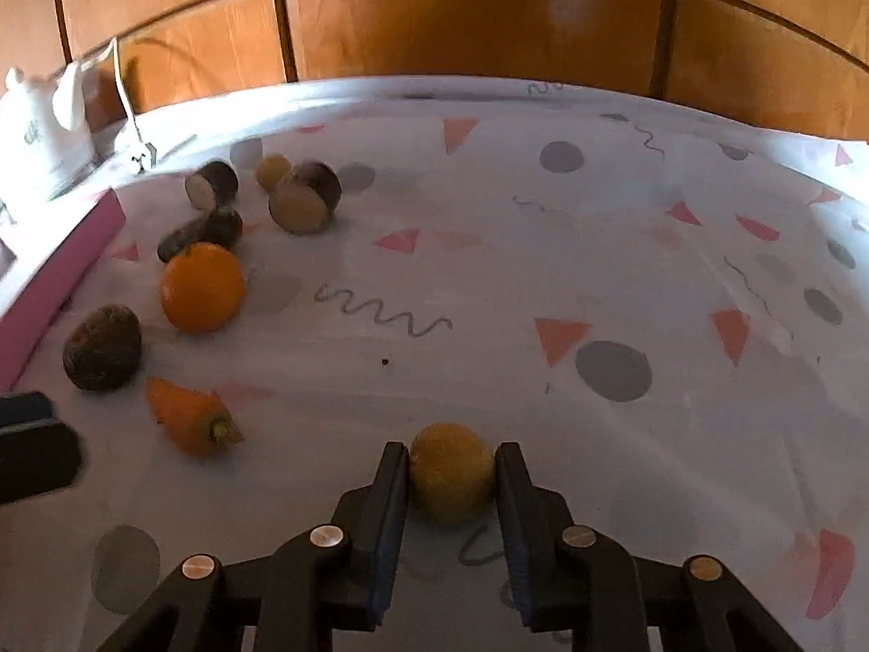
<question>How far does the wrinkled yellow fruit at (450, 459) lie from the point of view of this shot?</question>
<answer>10.6 centimetres</answer>
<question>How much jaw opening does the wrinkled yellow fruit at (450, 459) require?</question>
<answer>2.2 centimetres</answer>
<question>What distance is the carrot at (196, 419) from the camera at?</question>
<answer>11.9 centimetres</answer>
